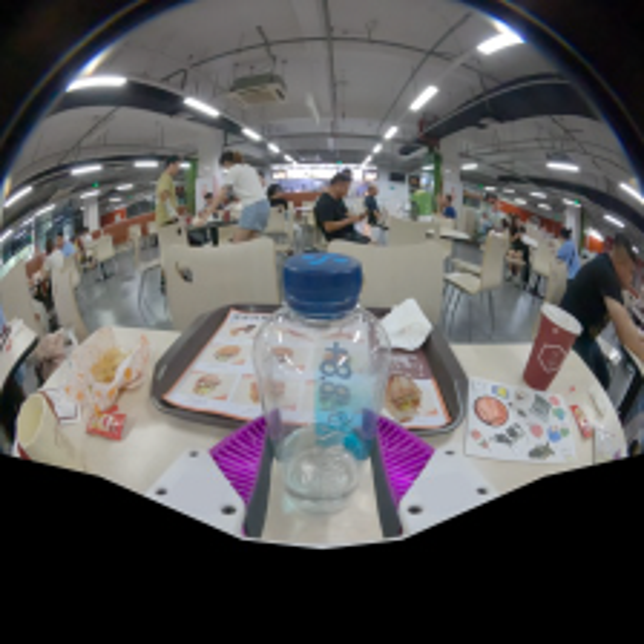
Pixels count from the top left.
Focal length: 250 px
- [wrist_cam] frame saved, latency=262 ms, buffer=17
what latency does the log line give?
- 262 ms
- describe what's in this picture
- a gripper with purple ridged fingers is around a clear plastic bottle at a table with a tray, food packaging and a paper cup, in a busy fast-food style dining area.
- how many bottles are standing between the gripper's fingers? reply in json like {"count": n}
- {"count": 1}
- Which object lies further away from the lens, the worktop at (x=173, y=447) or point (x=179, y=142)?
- My answer is point (x=179, y=142).
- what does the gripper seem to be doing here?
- grasping or placing a bottle
